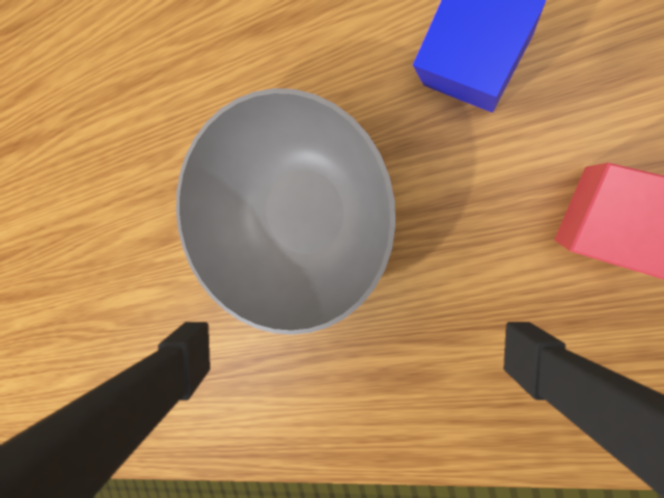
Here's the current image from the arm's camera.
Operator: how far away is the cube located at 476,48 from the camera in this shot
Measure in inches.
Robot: Approx. 8 inches
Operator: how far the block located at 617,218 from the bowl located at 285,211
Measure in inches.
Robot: Approx. 8 inches
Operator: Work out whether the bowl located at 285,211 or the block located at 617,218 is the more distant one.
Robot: The bowl
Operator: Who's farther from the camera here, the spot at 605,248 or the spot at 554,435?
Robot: The spot at 554,435
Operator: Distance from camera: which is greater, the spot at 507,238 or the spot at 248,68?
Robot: The spot at 248,68
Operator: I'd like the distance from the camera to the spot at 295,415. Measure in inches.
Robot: Approx. 13 inches
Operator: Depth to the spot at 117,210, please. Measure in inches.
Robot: Approx. 15 inches
